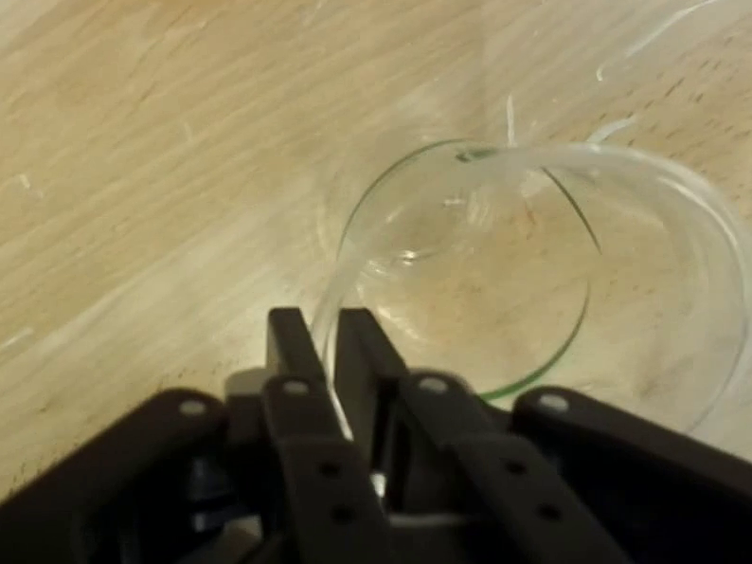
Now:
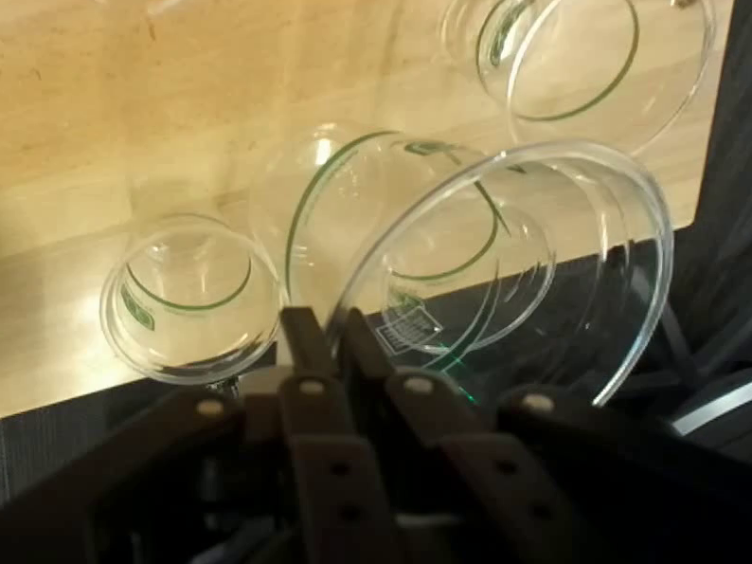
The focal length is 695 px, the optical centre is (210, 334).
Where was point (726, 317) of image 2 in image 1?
out of view
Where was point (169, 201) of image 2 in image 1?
hidden
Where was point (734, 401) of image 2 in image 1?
out of view
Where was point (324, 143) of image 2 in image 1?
out of view
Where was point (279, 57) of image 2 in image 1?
[690, 171]
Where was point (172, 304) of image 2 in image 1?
hidden
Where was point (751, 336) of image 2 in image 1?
out of view
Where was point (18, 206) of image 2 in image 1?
hidden
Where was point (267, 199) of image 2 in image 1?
[683, 362]
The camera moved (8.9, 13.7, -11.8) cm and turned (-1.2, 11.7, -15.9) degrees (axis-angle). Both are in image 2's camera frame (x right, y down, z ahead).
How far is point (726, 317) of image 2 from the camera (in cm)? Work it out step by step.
Same point in image 1: out of view, so can't triangulate
Depth by eye ≈ 157.4 cm
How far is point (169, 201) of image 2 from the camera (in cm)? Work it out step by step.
Same point in image 1: hidden, so can't triangulate
Depth by eye ≈ 43.6 cm
